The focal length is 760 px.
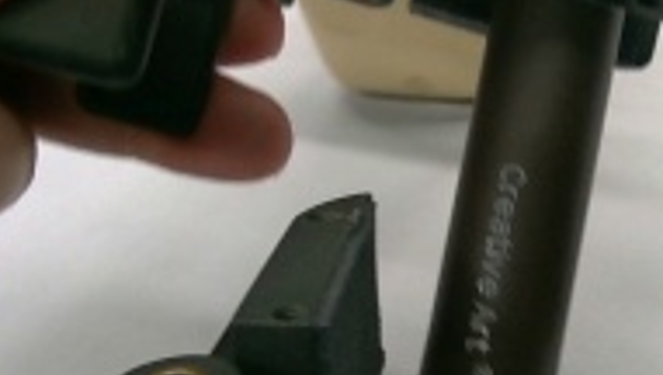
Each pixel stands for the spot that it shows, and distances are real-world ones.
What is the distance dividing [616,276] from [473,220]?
0.116 metres

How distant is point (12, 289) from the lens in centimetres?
27.5

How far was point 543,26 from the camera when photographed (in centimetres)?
10.0

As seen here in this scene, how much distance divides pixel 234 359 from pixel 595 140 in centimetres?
5.6

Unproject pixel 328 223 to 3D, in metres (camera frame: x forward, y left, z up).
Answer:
(0.103, 0.000, -0.005)

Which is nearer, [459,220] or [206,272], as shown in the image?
[459,220]

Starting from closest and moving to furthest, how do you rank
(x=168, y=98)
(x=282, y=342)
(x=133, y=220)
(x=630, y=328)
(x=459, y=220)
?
(x=282, y=342) → (x=459, y=220) → (x=168, y=98) → (x=630, y=328) → (x=133, y=220)

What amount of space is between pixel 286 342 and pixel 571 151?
4.6cm

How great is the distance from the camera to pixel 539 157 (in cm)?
9.6

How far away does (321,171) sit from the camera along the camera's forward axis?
0.890 feet

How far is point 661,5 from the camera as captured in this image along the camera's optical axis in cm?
9.4

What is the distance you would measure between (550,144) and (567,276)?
17 mm

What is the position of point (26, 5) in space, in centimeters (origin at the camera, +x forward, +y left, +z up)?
(10.1, 3.5, 2.1)

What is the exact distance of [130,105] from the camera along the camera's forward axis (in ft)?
0.409

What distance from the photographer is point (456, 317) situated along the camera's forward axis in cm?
9.4

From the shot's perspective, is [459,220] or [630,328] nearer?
[459,220]

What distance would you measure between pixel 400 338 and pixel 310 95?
0.445ft

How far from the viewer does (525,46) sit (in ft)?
0.329

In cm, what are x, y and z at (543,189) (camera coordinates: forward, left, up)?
(9.5, -2.7, 0.0)

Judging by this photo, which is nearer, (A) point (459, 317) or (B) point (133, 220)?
(A) point (459, 317)

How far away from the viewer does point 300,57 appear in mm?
337

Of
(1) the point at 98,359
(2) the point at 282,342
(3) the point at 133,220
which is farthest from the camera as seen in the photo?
(3) the point at 133,220

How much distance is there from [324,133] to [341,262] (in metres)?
0.199
